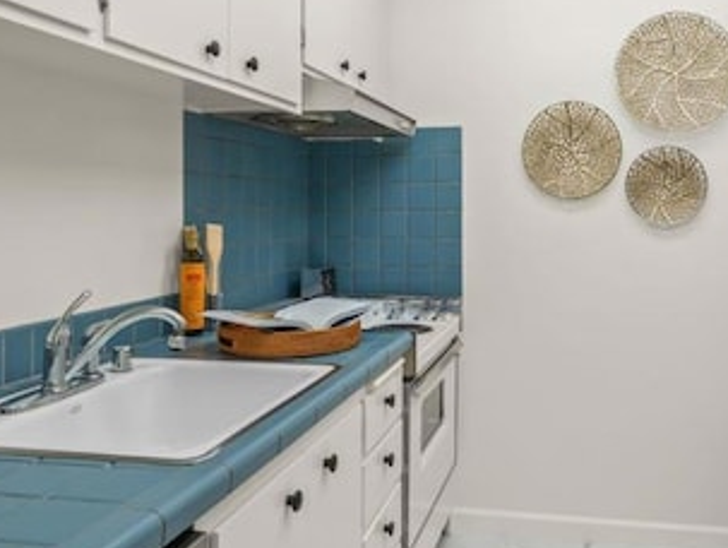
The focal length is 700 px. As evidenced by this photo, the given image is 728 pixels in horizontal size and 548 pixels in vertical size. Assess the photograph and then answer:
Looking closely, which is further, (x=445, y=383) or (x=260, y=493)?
(x=445, y=383)

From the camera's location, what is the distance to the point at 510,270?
2.61 metres

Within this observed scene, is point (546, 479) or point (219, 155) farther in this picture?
point (546, 479)

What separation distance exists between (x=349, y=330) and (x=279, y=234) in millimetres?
860

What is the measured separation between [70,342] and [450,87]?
1.66 metres

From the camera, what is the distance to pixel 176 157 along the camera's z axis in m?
1.95

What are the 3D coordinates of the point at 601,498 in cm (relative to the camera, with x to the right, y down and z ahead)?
(89, 82, 258)

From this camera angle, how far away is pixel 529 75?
99.1 inches

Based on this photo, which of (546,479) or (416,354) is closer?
(416,354)

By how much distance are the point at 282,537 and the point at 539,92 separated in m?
1.89

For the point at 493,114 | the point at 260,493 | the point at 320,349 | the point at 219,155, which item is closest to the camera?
the point at 260,493

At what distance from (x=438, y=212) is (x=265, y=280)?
0.70 meters

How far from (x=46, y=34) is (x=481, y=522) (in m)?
2.28

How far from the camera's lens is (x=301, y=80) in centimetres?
191

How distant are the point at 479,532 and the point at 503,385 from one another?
555 millimetres

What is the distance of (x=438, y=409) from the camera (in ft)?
7.87

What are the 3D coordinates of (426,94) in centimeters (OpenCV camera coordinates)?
(25, -71, 266)

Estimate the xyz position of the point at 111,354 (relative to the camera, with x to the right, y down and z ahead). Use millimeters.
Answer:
(-548, 168, 1691)

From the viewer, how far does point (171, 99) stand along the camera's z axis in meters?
1.82

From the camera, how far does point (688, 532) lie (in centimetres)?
247

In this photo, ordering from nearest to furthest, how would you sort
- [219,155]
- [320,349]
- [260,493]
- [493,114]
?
[260,493]
[320,349]
[219,155]
[493,114]

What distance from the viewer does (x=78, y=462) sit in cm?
106

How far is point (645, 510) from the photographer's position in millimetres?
2529
